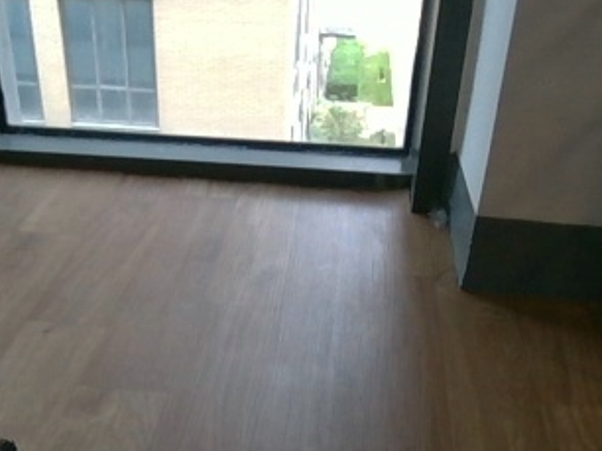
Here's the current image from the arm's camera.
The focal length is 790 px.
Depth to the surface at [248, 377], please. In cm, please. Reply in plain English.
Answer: The camera is separated from the surface at [248, 377] by 88.6cm.
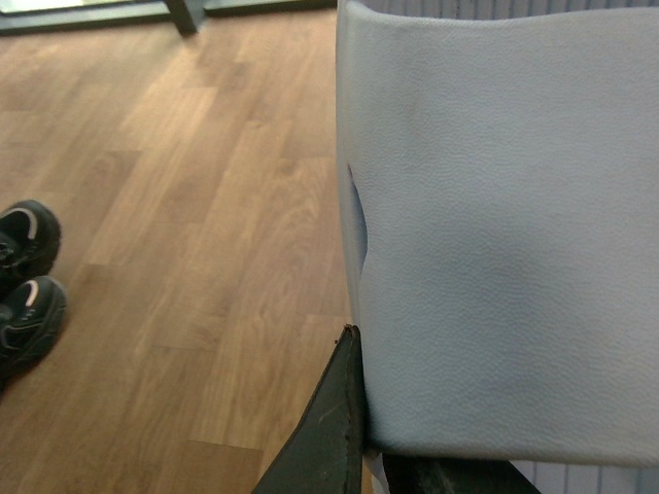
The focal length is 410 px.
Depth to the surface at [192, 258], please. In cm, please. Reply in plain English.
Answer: The camera is separated from the surface at [192, 258] by 69.7cm.
